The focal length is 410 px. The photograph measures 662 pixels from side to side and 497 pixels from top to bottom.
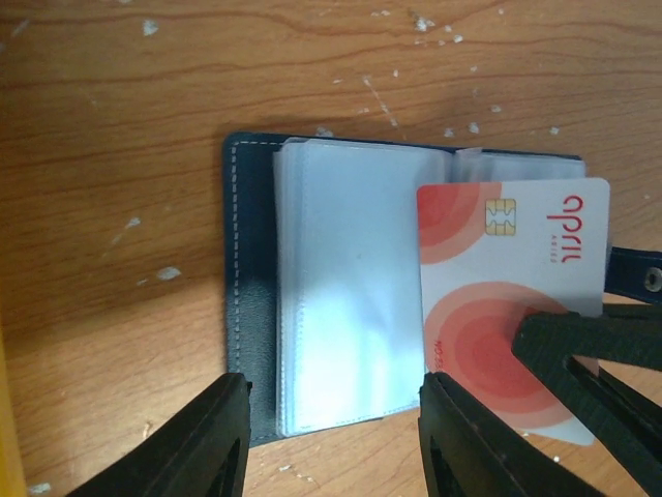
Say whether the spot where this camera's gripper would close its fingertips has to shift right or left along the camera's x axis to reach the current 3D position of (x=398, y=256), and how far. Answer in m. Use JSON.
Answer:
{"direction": "right", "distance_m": 0.023}

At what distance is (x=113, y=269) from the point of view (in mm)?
118

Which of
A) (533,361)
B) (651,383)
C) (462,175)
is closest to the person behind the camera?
(533,361)

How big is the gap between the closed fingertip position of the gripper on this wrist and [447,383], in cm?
2.7

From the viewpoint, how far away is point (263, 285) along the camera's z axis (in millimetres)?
133

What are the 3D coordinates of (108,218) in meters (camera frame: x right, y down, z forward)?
(-0.063, -0.009, 0.116)

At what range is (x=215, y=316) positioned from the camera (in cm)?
13.1

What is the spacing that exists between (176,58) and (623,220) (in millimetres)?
215

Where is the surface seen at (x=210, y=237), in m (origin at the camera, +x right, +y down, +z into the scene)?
(-0.037, -0.004, 0.128)

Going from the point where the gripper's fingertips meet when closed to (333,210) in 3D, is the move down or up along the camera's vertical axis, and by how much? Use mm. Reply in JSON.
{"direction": "up", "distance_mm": 47}

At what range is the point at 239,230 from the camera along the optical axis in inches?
5.08

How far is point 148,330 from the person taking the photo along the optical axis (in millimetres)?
124

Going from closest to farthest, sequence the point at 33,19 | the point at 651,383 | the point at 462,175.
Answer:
1. the point at 33,19
2. the point at 462,175
3. the point at 651,383

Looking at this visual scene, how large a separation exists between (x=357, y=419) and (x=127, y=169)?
109mm

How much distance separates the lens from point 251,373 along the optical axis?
13.5 centimetres

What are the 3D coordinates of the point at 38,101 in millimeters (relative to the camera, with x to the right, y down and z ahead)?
(-77, -39, 106)

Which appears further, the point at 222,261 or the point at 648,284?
the point at 648,284

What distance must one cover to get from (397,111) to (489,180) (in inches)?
1.69

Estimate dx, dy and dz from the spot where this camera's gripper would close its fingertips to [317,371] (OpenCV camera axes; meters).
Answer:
(-0.005, 0.004, 0.035)

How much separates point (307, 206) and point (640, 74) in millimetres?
186

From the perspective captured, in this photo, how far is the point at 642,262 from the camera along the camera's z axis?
167mm

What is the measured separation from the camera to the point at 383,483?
6.54 inches

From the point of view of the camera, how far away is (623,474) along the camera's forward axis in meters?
0.230

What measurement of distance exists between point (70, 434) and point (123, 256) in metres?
0.056

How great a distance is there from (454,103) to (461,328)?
3.36 inches

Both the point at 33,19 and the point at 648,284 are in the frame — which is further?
the point at 648,284
